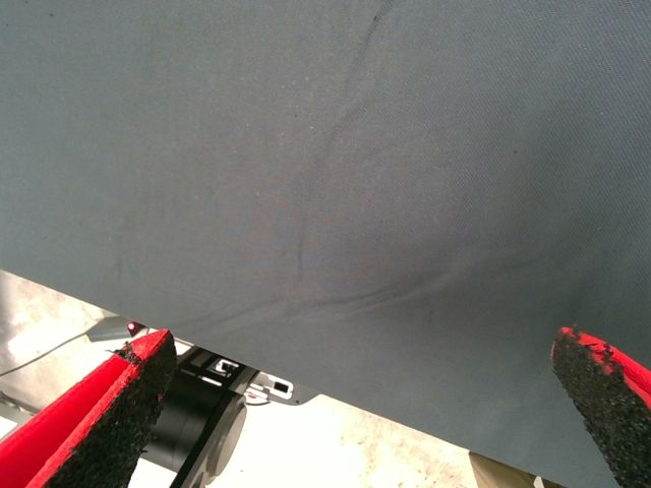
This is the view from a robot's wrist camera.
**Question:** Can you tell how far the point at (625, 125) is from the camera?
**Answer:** Measured from the camera, the point at (625, 125) is 169 millimeters away.

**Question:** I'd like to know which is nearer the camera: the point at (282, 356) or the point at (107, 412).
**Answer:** Comparing the point at (282, 356) and the point at (107, 412), the smaller distance from the camera belongs to the point at (107, 412).

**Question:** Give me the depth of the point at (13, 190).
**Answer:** In camera coordinates, the point at (13, 190) has a depth of 255 millimeters.

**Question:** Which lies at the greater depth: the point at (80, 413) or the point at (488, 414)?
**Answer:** Of the point at (80, 413) and the point at (488, 414), the more distant from the viewpoint is the point at (488, 414).

